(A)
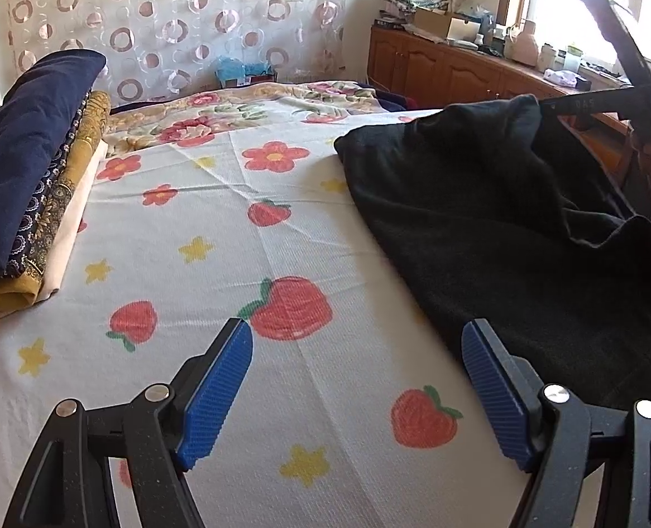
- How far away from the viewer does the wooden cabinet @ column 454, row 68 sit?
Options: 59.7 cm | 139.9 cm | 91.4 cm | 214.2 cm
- 139.9 cm
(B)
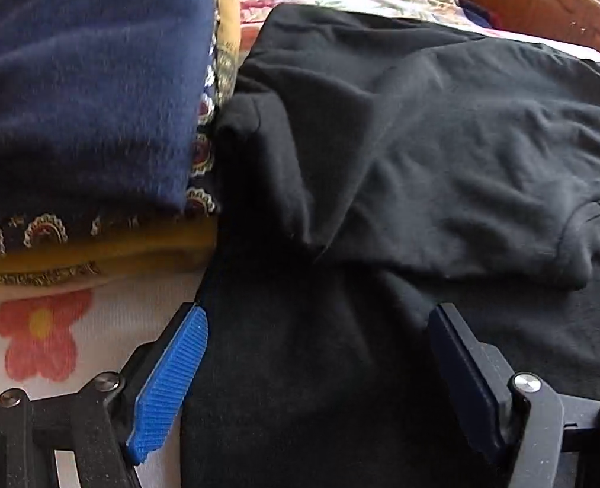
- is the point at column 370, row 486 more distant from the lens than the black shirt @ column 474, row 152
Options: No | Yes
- No
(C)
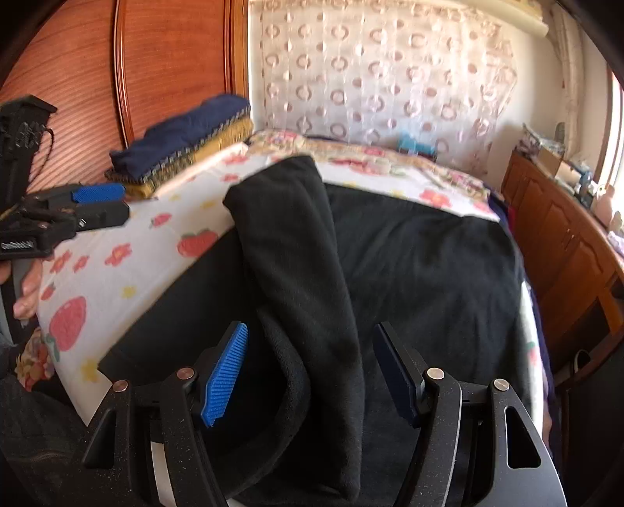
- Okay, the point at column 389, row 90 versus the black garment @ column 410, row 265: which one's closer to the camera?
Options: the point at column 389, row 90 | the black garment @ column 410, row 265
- the black garment @ column 410, row 265
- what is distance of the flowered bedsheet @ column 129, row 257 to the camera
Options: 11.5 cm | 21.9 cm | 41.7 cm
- 21.9 cm
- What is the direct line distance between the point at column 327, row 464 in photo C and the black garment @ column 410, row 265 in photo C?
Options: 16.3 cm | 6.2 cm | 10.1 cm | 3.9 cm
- 16.3 cm
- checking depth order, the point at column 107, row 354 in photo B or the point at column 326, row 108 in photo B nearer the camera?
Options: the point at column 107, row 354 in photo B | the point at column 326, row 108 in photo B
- the point at column 107, row 354 in photo B
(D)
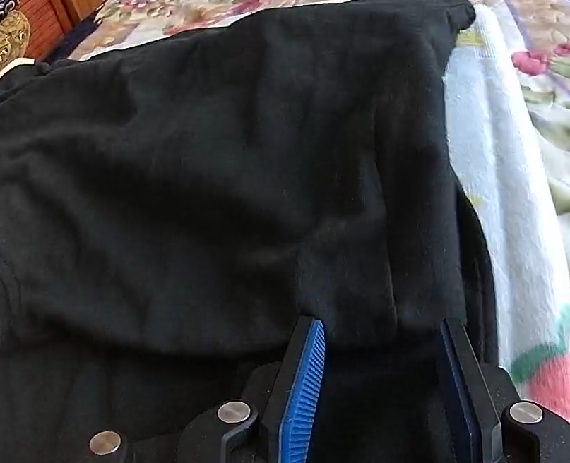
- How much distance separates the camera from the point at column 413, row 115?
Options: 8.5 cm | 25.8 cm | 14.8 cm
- 14.8 cm
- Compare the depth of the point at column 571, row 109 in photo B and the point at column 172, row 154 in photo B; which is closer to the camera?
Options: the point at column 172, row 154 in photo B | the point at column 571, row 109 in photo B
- the point at column 172, row 154 in photo B
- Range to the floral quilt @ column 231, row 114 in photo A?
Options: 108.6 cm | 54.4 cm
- 108.6 cm
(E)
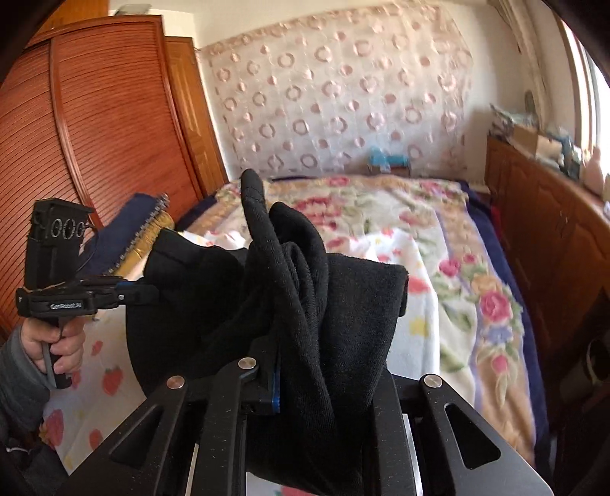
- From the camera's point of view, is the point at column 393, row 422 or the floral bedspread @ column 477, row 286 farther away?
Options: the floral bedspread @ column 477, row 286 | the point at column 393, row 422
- the floral bedspread @ column 477, row 286
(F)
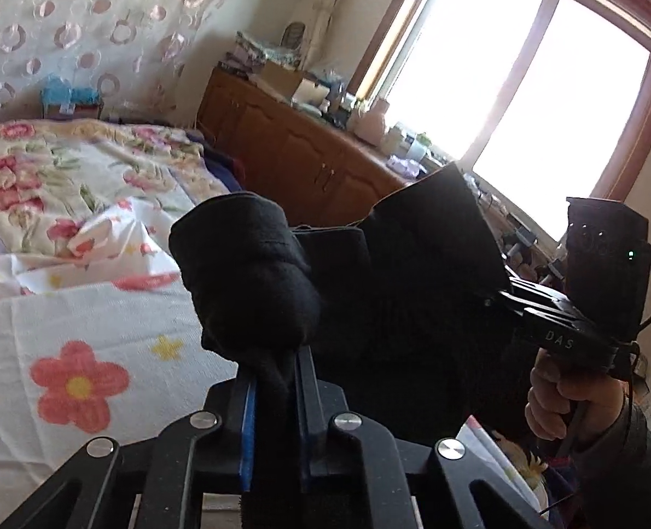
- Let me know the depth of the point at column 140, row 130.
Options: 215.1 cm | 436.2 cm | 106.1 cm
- 106.1 cm
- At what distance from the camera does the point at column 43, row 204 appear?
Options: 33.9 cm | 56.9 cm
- 56.9 cm
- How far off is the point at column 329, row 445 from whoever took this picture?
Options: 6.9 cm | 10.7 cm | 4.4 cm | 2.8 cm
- 6.9 cm
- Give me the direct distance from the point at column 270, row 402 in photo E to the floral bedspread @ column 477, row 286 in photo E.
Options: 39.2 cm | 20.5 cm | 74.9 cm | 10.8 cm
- 74.9 cm
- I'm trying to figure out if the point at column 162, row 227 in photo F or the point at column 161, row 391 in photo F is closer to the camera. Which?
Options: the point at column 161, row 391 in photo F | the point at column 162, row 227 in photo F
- the point at column 161, row 391 in photo F
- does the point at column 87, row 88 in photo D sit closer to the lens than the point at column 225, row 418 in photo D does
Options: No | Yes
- No
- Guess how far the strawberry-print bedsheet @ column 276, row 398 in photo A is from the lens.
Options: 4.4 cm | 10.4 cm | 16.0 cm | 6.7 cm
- 16.0 cm
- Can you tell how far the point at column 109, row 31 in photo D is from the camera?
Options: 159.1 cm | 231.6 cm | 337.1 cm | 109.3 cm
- 109.3 cm
